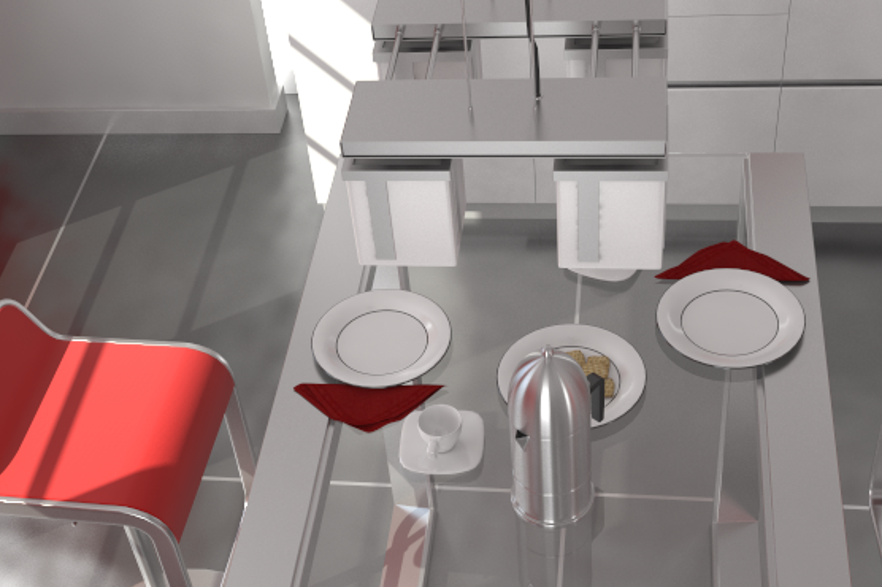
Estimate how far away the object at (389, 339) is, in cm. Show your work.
Edge pixels: (311, 339), (450, 338)
Real size ~ 21.4 cm
Size in the image = sqrt((450 - 311)**2 + (339 - 338)**2) = 139 px
Focal length ~ 1410 px
Distance from the camera = focal length * real size / size in the image = 1410 * 21.4 / 139 = 217.1 cm
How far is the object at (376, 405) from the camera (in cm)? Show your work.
Edge pixels: (295, 386), (442, 388)
Real size ~ 21.6 cm
Size in the image = sqrt((442 - 295)**2 + (388 - 386)**2) = 147 px
Distance from the camera = focal length * real size / size in the image = 1410 * 21.6 / 147 = 207.2 cm
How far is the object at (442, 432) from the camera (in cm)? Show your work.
Edge pixels: (439, 404), (439, 454)
Real size ~ 7.0 cm
Size in the image = 454 - 404 = 50 px
Distance from the camera = focal length * real size / size in the image = 1410 * 7.0 / 50 = 197.4 cm
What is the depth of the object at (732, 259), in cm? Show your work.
Edge pixels: (657, 274), (809, 279)
Real size ~ 23.8 cm
Size in the image = sqrt((809 - 657)**2 + (279 - 274)**2) = 152 px
Distance from the camera = focal length * real size / size in the image = 1410 * 23.8 / 152 = 220.8 cm
